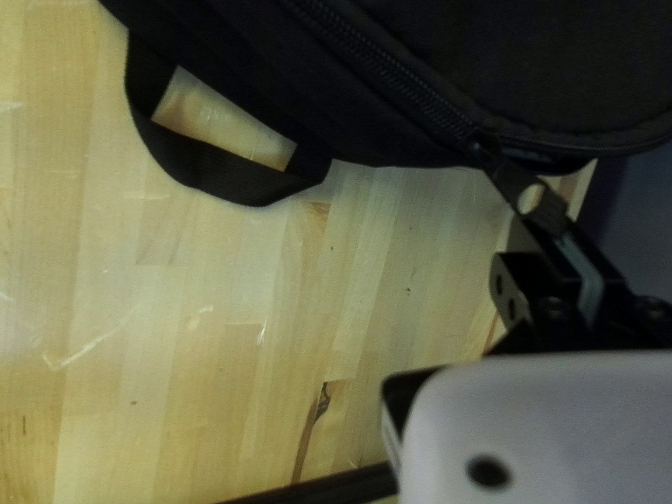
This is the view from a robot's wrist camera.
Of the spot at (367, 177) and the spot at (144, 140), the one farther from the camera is the spot at (367, 177).
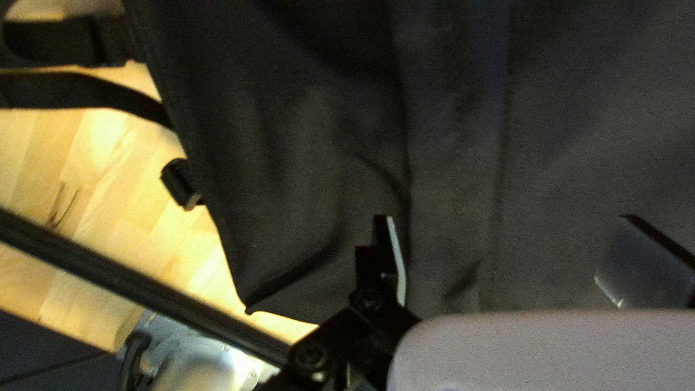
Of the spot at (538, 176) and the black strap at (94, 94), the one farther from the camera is the black strap at (94, 94).
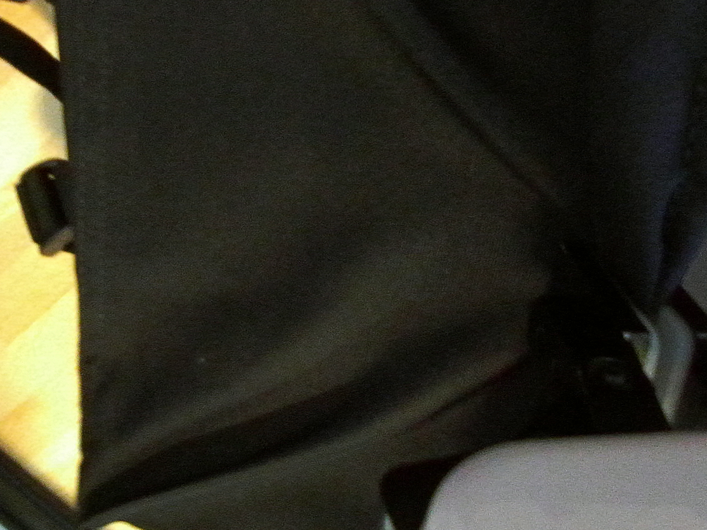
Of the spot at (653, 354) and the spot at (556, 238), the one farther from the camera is the spot at (556, 238).
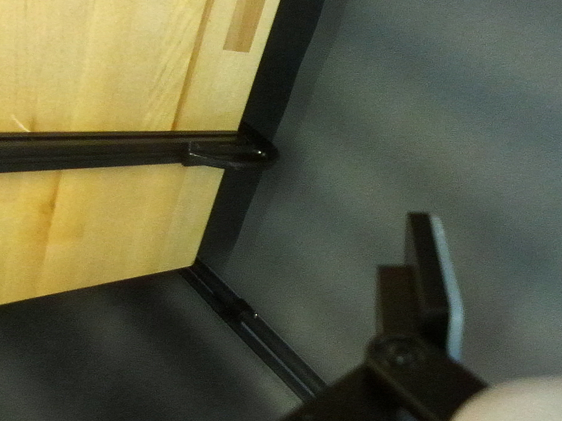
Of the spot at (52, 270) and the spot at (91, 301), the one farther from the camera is the spot at (91, 301).
